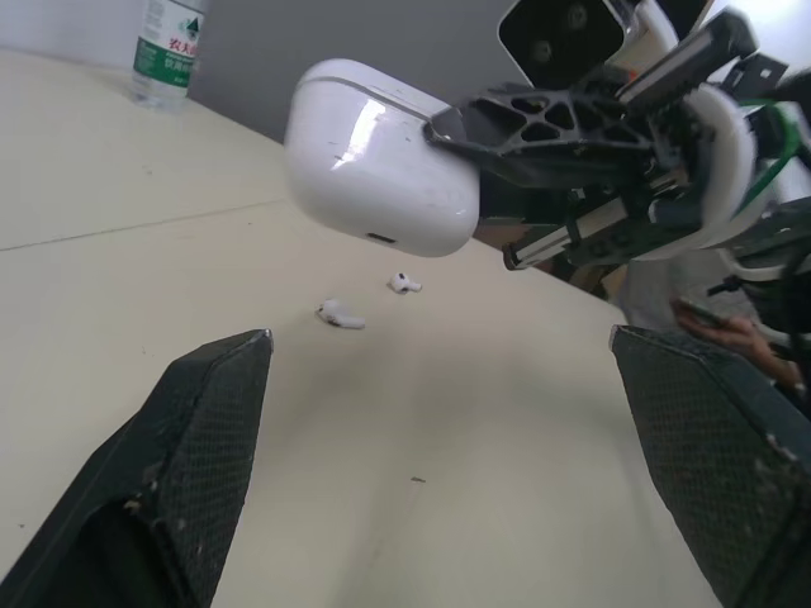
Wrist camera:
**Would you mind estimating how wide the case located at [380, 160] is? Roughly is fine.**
approx. 5 centimetres

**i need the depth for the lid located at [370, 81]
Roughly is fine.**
approx. 12 centimetres

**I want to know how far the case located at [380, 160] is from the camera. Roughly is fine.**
approx. 11 centimetres

